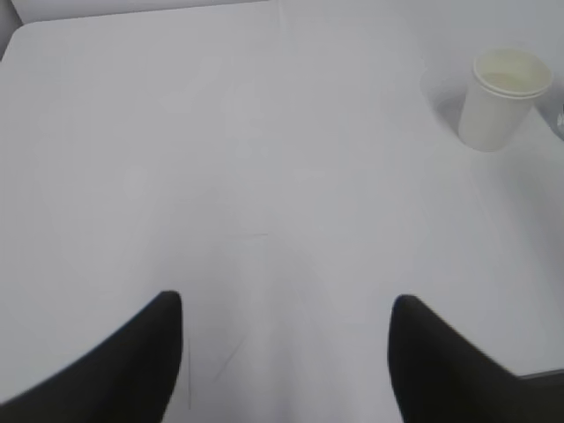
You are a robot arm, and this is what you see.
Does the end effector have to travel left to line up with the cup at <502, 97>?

no

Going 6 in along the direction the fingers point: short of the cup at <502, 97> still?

yes

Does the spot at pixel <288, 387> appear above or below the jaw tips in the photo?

below

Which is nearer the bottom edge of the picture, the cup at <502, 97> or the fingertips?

the fingertips

